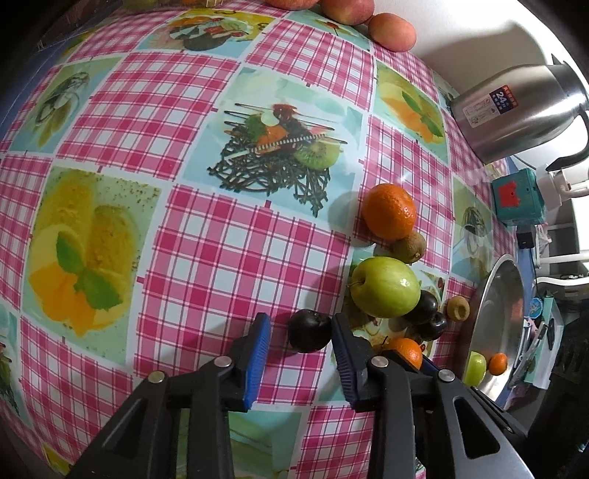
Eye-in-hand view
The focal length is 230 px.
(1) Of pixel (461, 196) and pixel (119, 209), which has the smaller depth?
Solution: pixel (119, 209)
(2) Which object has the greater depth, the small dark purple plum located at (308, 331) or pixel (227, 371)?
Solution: the small dark purple plum located at (308, 331)
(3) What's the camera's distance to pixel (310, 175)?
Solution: 149 mm
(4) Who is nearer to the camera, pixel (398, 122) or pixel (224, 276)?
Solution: pixel (224, 276)
